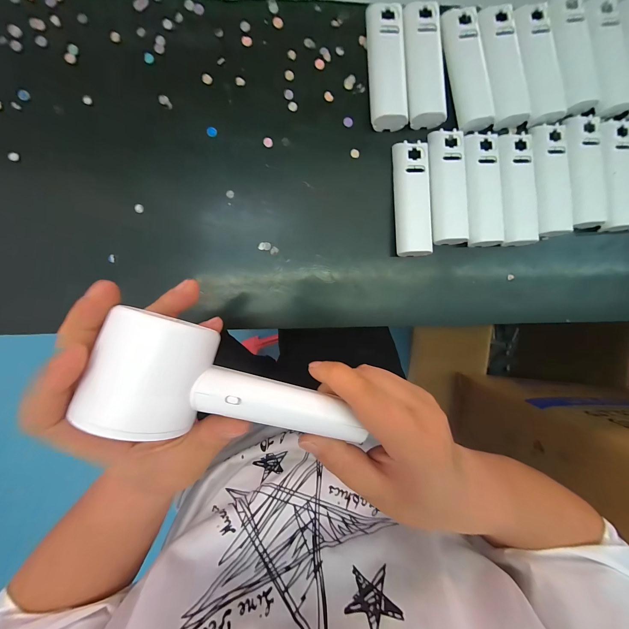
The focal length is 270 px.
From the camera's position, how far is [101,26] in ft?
0.771

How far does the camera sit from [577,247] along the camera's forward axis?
10.96 inches

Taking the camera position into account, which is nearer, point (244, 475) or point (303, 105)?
point (303, 105)

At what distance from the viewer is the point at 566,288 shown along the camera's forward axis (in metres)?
0.280

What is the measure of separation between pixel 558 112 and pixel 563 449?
0.410 metres

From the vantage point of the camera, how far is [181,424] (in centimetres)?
13.4

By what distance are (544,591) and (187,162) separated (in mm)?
456

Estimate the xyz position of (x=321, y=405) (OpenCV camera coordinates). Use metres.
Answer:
(0.005, 0.056, 0.163)

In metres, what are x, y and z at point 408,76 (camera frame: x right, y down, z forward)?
(0.086, -0.216, 0.243)

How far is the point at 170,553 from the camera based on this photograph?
0.217 meters

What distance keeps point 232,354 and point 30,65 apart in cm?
38.3

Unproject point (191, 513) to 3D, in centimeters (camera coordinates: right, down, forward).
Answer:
(-13.1, 21.1, 28.3)

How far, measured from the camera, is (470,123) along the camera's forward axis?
0.804ft

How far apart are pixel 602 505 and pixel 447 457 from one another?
33.8 cm

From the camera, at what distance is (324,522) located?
25.2 cm

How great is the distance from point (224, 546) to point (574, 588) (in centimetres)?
27.2

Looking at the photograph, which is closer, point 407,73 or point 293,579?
point 293,579

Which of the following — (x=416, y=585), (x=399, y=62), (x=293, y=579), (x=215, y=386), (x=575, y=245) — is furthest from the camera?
(x=575, y=245)

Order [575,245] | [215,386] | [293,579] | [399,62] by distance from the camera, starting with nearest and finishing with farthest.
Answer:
[215,386] → [293,579] → [399,62] → [575,245]

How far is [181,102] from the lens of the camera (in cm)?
24.3

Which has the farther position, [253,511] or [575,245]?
[575,245]

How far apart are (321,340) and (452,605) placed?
1.077 feet

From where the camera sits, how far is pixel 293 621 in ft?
0.620
